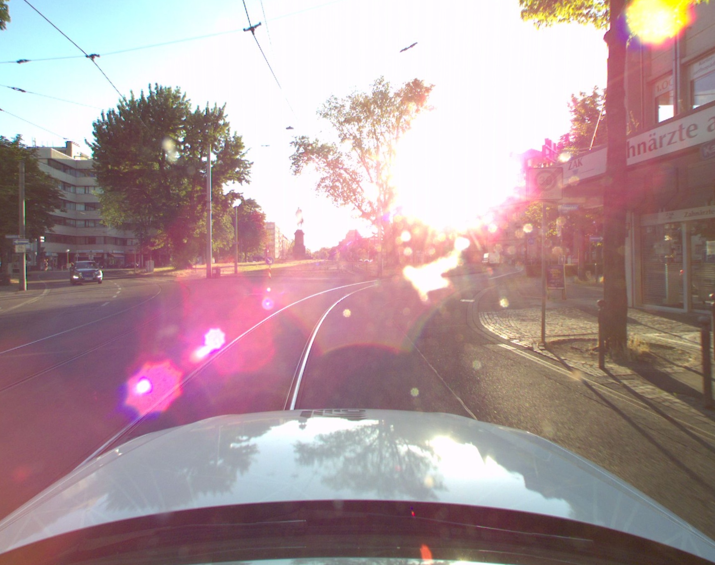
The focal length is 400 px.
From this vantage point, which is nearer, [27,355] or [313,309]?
[27,355]

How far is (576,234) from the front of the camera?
25.3 metres

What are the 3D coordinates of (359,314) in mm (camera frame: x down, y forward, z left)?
(863, 11350, -7)

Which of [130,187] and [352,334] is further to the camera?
[130,187]

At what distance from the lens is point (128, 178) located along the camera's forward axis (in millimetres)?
39360

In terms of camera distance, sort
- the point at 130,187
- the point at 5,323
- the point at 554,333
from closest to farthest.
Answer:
the point at 554,333 → the point at 5,323 → the point at 130,187

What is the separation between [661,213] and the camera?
35.4 ft

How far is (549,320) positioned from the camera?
988 centimetres

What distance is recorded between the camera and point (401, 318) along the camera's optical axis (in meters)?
10.5

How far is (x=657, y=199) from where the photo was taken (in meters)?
11.6

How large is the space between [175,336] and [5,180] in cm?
3283

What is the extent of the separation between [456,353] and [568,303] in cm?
819

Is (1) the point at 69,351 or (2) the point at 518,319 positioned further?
(2) the point at 518,319

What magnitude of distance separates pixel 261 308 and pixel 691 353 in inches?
401

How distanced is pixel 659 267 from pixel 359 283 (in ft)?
56.0

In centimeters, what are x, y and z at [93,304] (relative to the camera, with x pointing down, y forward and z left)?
(81, 1440, 996)

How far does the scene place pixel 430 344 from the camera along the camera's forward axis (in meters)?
7.45

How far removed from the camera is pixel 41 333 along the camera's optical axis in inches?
323

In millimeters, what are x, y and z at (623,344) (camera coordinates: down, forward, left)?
(931, 6629, -4087)

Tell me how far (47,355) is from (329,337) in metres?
4.80

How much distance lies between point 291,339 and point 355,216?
46012 mm

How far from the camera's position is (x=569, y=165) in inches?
417

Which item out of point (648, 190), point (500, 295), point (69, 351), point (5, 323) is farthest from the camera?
point (500, 295)
